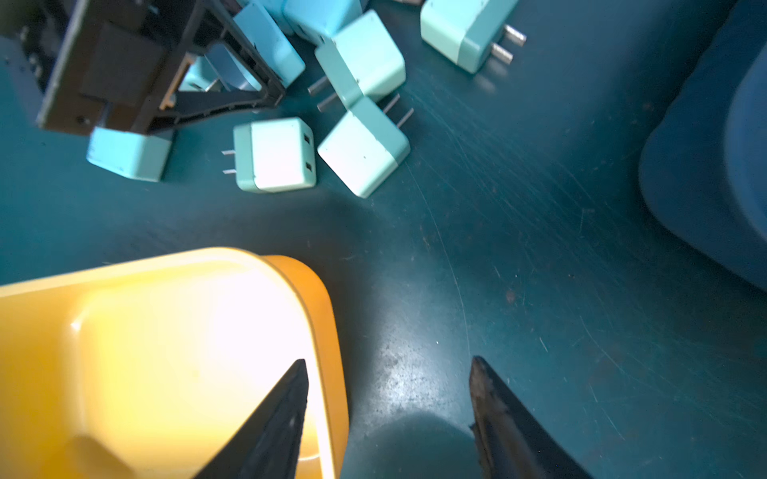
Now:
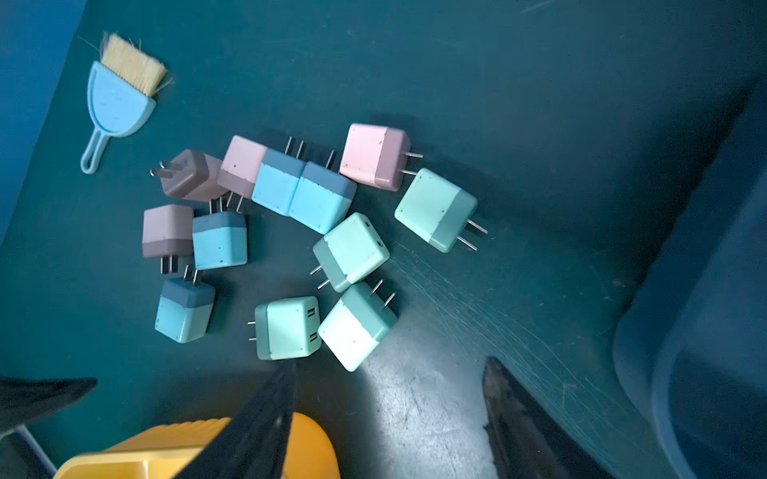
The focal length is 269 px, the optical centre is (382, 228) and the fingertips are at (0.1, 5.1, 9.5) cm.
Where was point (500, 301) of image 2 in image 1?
[525, 128]
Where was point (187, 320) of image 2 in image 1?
[137, 149]
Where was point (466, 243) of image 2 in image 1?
[501, 51]
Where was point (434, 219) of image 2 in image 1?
[472, 11]
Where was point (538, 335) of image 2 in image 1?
[562, 162]
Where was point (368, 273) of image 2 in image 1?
[381, 90]
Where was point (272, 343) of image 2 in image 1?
[257, 165]
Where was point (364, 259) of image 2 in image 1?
[381, 61]
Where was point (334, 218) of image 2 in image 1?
[347, 15]
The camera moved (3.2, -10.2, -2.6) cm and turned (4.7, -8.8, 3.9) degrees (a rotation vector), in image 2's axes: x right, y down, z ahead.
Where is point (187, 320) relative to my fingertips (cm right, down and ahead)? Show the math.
Match in image 1: (137, 149)
Lens distortion: small, but non-square pixels can throw off triangulation
Depth ≈ 24.0 cm
Right of the camera ≈ -17.4 cm
Down from the camera ≈ 7.7 cm
Offset = (right, down, depth) - fingertips = (-17.4, 7.7, 24.0) - (0.1, 5.1, 9.5) = (-17.5, 2.6, 14.5) cm
If I closed now, would that point be between the fingertips? no
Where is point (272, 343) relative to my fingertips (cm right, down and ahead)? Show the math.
Match in image 1: (257, 165)
Lens distortion: small, but non-square pixels can throw off triangulation
Depth ≈ 21.1 cm
Right of the camera ≈ -8.7 cm
Down from the camera ≈ 8.4 cm
Offset = (right, down, depth) - fingertips = (-8.7, 8.4, 21.1) - (0.1, 5.1, 9.5) = (-8.8, 3.3, 11.6) cm
If I closed now, would that point be between the fingertips? no
